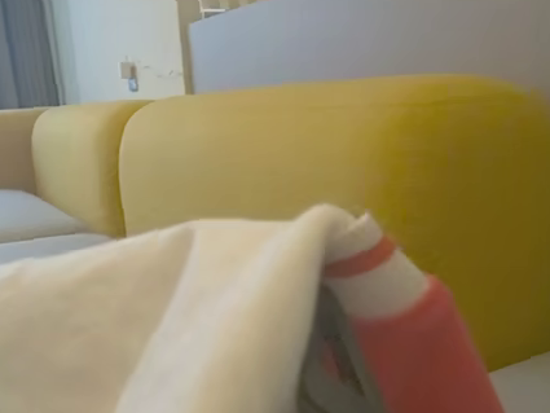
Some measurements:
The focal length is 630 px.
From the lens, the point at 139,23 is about 2.32 m away.
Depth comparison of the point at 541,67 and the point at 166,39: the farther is the point at 166,39.
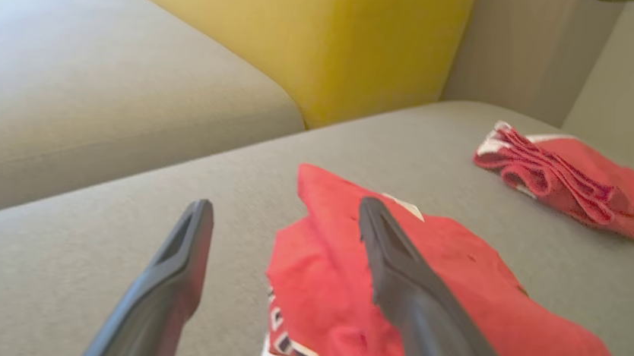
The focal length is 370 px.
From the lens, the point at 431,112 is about 0.60 m away.
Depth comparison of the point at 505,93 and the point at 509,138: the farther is the point at 505,93.
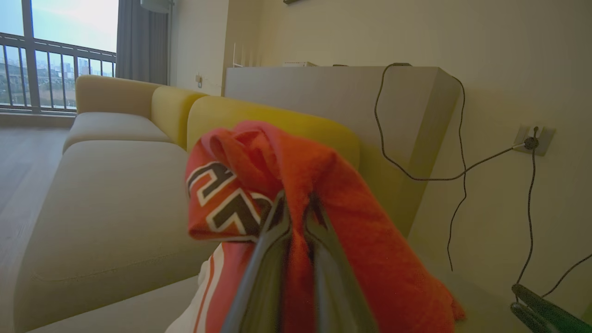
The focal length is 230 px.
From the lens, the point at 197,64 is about 2.16 m away.
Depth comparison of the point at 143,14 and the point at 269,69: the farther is the point at 143,14.
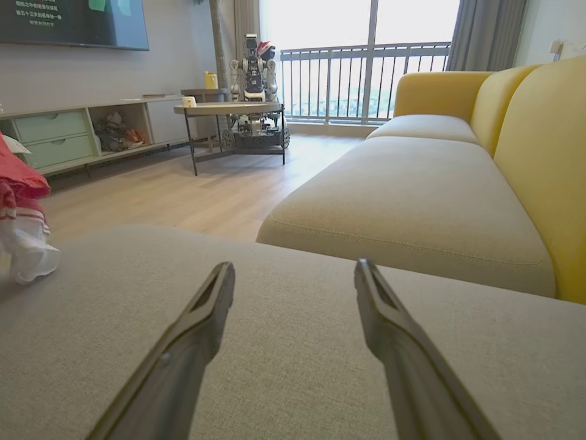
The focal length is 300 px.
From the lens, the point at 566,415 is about 0.19 m away.
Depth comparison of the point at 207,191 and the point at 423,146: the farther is the point at 207,191.
